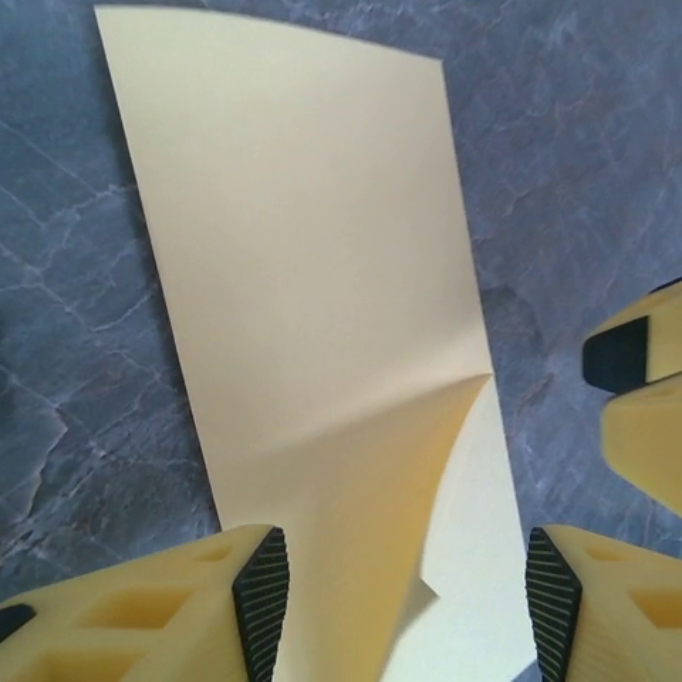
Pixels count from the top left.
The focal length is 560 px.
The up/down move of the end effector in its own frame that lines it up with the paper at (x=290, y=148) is 5.6cm up.
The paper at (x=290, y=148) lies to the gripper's left.
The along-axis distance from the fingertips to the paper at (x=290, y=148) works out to 6.8cm.
